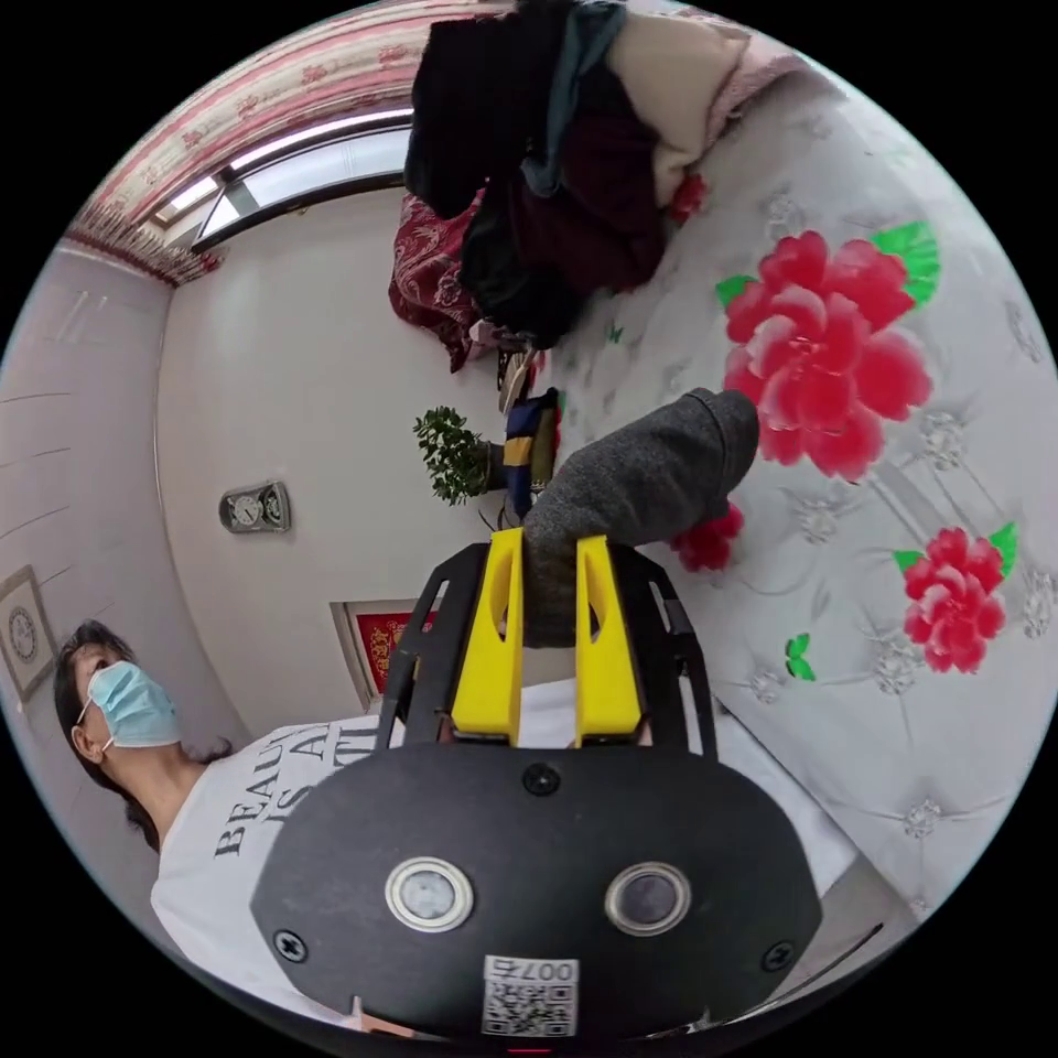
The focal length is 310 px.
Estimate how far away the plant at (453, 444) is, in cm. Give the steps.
Physical size ≈ 41.9 cm
Endpoints: (441, 407), (470, 496)
Apparent size = √((470 - 441)² + (496 - 407)²) = 94 px
Depth = focal length · physical size / apparent size = 310 · 41.9 / 94 = 138.2 cm
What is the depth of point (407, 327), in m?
1.559
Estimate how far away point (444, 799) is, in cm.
4.1
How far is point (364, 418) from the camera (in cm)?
165.9
